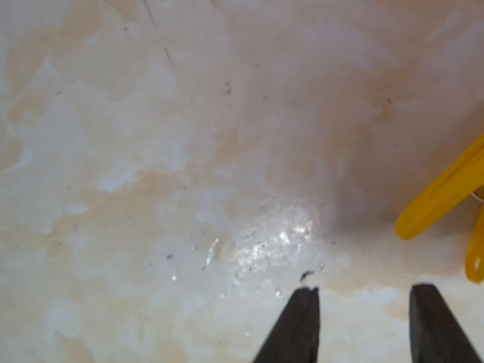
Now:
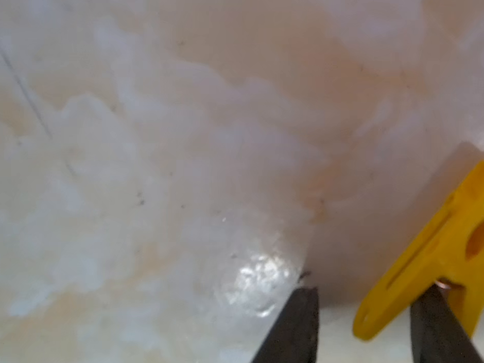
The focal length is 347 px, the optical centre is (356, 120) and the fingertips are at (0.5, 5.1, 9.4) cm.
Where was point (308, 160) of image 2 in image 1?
[380, 61]
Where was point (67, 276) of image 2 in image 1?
[154, 157]
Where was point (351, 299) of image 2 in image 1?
[405, 197]
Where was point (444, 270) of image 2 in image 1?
out of view
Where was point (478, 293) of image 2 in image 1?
out of view
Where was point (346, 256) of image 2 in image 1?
[405, 154]
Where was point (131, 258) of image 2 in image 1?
[213, 143]
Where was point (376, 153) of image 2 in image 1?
[443, 59]
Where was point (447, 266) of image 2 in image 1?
out of view
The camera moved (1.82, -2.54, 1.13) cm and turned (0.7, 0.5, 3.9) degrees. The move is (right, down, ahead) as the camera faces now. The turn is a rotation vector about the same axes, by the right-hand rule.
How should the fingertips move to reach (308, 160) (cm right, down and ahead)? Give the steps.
In image 1: (380, 61)
Lens distortion: small, but non-square pixels can throw off triangulation
Estimated depth ≈ 9.3 cm
Right of the camera = (x − centre x) × depth / focal length = (308 − 356) × 9.3 / 347 = -1.3 cm
Down from the camera = (y − centre y) × depth / focal length = (160 − 120) × 9.3 / 347 = 1.1 cm
From the fingertips = (right, down, depth) − fingertips = (-1.3, 1.1, 9.3) − (0.5, 5.1, 9.4) = (-1.8, -4.0, -0.1) cm
Between the fingers? no
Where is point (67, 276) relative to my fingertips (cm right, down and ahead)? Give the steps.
In image 1: (154, 157)
Lens distortion: small
Corrected for the turn = (154, 157) rotated by (-0.7, -0.5, -3.9) degrees = (153, 175)
Parallax in y = 175 − 276 = -101 px
Pixels from centre = 175 − 120 = 55 px
Depth = (focal length × move down − pixels from centre × move ahead) / parallax = (347 × (-2.54) − 55 × 1.13) / (-101) = (-881.38 − 62.15) / (-101) = -943.53 / (-101) = 9.3 cm
Right of the camera ≈ -7.8 cm
Down from the camera ≈ 3.9 cm
From the fingertips = (right, down, depth) − fingertips = (-7.8, 3.9, 9.3) − (0.5, 5.1, 9.4) = (-8.3, -1.2, -0.1) cm
Between the fingers? no
